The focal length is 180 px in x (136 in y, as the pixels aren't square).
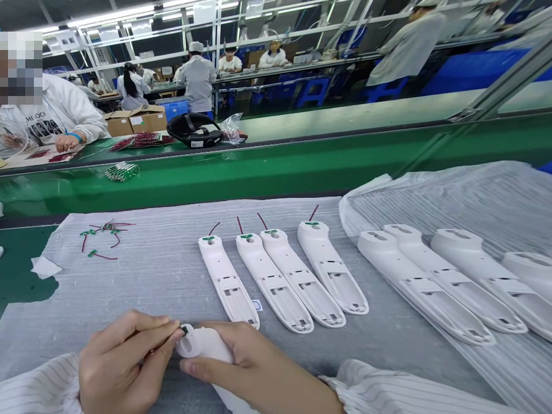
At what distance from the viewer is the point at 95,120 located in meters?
0.557

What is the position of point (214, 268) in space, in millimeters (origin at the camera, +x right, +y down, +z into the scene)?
(-73, 114, 251)

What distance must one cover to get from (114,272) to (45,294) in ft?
0.353

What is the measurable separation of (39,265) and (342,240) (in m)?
0.477

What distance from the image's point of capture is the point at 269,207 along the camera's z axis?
383 millimetres

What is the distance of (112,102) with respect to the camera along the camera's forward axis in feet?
7.599

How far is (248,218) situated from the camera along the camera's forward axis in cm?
35.3

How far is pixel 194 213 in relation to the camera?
1.067ft

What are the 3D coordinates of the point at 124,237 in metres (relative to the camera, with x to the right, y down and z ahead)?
(-0.241, 0.075, 0.250)

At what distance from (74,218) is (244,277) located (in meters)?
0.344

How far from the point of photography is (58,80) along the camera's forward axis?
39.6 centimetres

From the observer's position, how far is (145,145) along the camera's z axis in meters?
0.551

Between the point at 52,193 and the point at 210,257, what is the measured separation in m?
0.866

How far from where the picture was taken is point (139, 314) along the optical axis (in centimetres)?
11.6

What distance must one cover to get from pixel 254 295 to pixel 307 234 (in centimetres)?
14.0

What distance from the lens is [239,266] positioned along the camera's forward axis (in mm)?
279

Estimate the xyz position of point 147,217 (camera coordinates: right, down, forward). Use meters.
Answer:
(-0.220, 0.030, 0.292)

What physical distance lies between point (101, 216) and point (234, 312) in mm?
311
